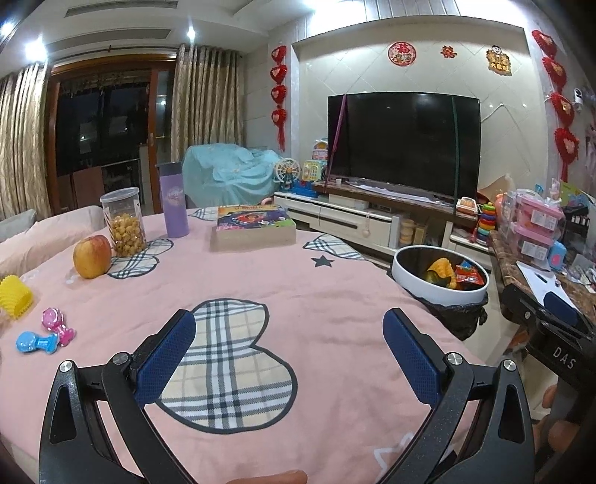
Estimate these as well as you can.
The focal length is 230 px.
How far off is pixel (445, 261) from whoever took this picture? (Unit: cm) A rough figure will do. It's 36 cm away.
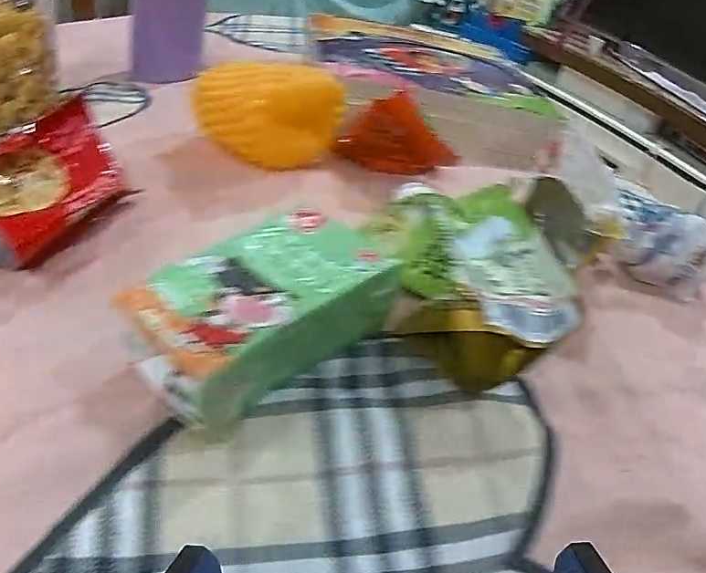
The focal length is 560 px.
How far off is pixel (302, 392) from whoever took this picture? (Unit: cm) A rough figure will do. It's 18 cm away.
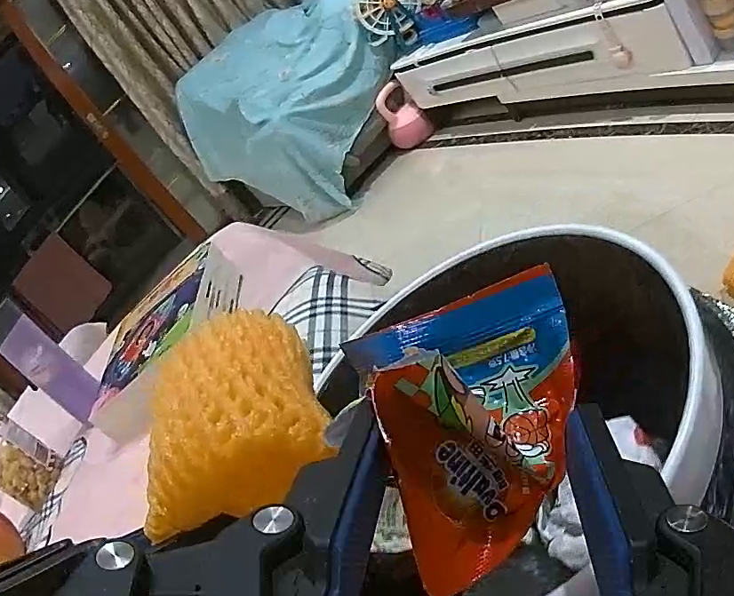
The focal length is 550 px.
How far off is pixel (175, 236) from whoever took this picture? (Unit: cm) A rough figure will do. It's 372 cm away.
